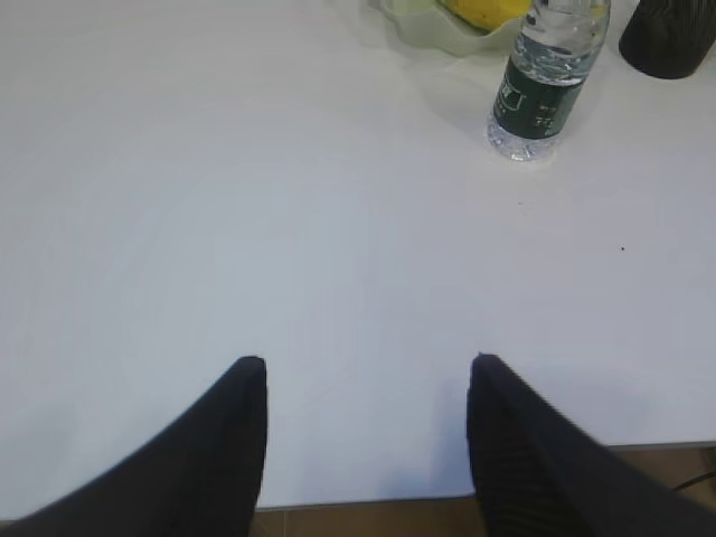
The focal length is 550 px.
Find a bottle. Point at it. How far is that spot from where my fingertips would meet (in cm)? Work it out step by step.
Where the fingertips would meet: at (368, 395), depth ≈ 12.0 cm
Bottle: at (561, 39), depth ≈ 37.8 cm
Ahead = object depth - fingertip depth = 37.8 - 12.0 = 25.8 cm
Right of the fingertips ≈ 13.6 cm
Down from the fingertips ≈ -17.5 cm
Total distance = sqrt(ahead^2 + right^2 + down^2) = sqrt(25.8^2 + 13.6^2 + (-17.5)^2) = 34.0 cm
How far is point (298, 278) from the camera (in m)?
0.400
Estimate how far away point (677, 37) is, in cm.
50.7
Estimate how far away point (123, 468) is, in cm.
7.7
